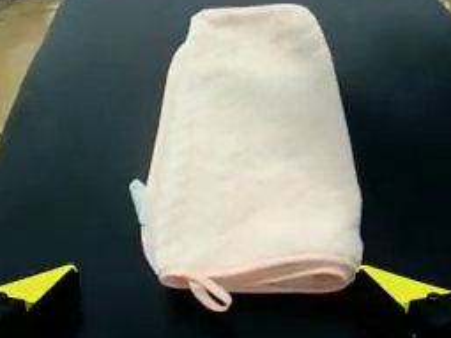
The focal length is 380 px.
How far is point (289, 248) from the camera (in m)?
0.268
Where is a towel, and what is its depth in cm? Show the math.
Location: (252, 142)
Opposite edges: (149, 171), (350, 137)
Size in pixels = √((350 - 149)² + (171 - 137)²) = 204 px
True size ≈ 19.4 cm
Depth = focal length · true size / size in pixels = 380 · 19.4 / 204 = 36.1 cm
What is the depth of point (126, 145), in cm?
39.2
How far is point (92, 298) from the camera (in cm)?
29.6
